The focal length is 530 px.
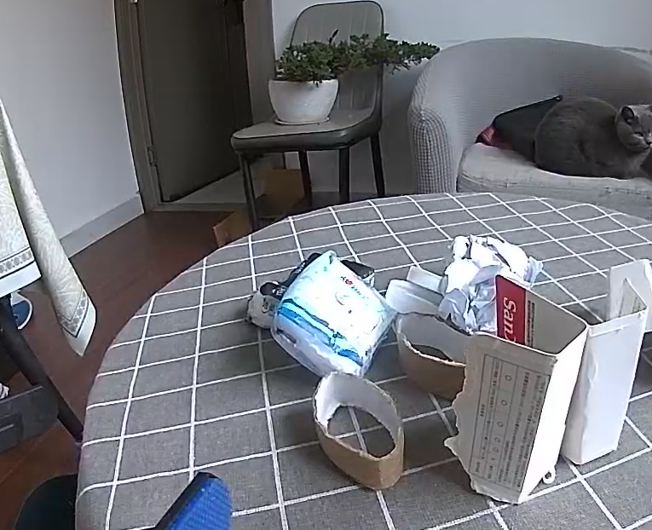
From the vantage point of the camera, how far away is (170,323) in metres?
0.353

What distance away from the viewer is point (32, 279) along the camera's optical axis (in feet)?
2.318

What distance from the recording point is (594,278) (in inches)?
13.24

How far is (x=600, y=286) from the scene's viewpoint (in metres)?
0.324

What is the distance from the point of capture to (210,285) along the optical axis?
1.307 feet

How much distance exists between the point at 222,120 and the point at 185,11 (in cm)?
68.0

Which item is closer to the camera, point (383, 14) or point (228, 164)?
point (383, 14)

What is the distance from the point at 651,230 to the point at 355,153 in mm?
1594

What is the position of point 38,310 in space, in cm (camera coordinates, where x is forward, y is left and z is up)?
(170.6, 106.3, -13.2)

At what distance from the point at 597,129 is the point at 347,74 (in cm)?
91.4

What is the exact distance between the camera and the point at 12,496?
2.925 feet

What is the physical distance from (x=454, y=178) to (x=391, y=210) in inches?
28.22

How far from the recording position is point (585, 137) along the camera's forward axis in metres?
1.048

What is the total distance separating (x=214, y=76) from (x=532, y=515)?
2949 mm

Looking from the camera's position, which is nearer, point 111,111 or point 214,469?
point 214,469

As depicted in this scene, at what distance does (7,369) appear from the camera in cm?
127.4

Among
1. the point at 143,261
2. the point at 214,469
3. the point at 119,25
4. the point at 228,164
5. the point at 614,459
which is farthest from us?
the point at 228,164

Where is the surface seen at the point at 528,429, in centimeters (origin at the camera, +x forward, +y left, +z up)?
(16.0, -6.7, -5.5)

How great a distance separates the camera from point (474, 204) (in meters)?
0.493

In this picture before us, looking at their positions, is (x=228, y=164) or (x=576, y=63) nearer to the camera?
(x=576, y=63)

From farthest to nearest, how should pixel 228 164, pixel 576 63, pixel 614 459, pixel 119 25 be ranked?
pixel 228 164
pixel 119 25
pixel 576 63
pixel 614 459

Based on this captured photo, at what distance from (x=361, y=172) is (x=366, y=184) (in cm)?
4.9

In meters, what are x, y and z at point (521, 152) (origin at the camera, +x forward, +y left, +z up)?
(1.274, -0.494, 0.303)
